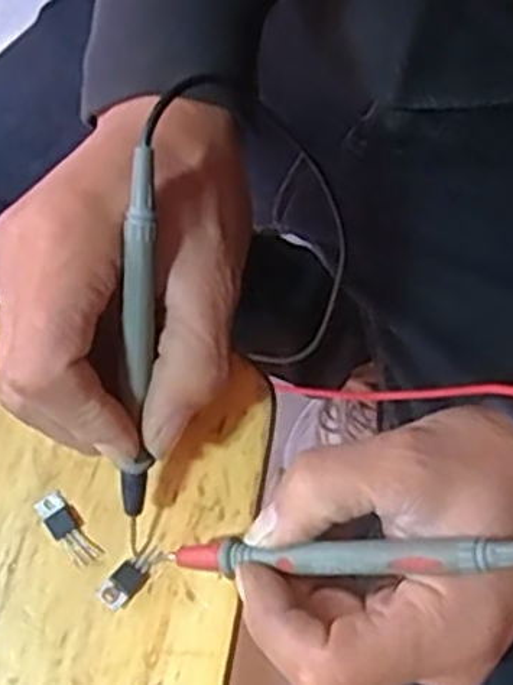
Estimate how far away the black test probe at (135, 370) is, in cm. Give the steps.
Endpoints: (141, 143), (135, 554)
Real size: about 13.6 cm
Apparent size = sqrt((141 - 135)^2 + (554 - 143)^2) = 411 px
Focal length: about 900 px
Distance from the camera = focal length * real size / apparent size = 900 * 13.6 / 411 = 29.8 cm
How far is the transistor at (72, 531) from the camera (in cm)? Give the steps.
Endpoints: (44, 496), (90, 562)
Real size: about 3.0 cm
Apparent size = sqrt((90 - 44)^2 + (562 - 496)^2) = 80 px
Distance from the camera = focal length * real size / apparent size = 900 * 3.0 / 80 = 33.8 cm
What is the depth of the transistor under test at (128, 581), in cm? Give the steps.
Endpoints: (157, 546), (105, 605)
Real size: about 2.9 cm
Apparent size = sqrt((157 - 105)^2 + (605 - 546)^2) = 79 px
Distance from the camera = focal length * real size / apparent size = 900 * 2.9 / 79 = 33.0 cm
